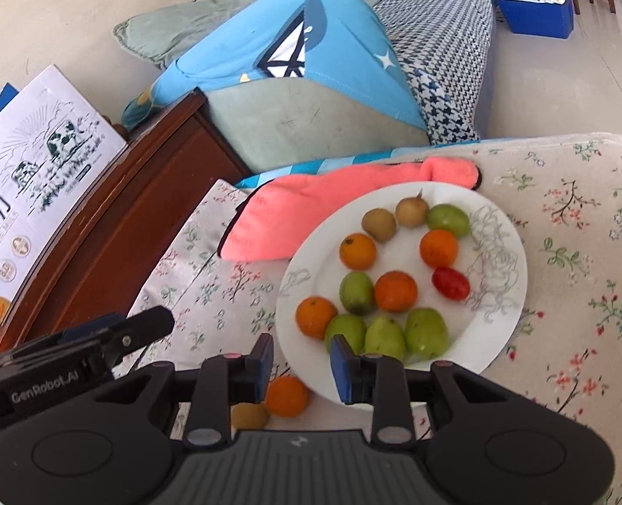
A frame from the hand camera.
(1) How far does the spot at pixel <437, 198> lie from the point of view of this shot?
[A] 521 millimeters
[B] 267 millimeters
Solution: B
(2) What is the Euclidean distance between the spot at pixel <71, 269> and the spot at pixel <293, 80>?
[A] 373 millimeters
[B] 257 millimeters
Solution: A
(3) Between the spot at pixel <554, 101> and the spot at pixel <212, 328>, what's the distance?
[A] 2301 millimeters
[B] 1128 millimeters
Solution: B
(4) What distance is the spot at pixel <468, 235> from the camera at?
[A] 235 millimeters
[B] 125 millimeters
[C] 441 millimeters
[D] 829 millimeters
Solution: A
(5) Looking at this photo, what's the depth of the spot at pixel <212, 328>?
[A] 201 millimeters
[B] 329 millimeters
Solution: B
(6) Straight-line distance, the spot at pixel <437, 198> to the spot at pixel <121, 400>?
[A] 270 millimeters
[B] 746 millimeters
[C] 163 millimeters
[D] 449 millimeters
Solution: A
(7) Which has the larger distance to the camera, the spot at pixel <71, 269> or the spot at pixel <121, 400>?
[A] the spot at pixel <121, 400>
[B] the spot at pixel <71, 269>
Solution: B
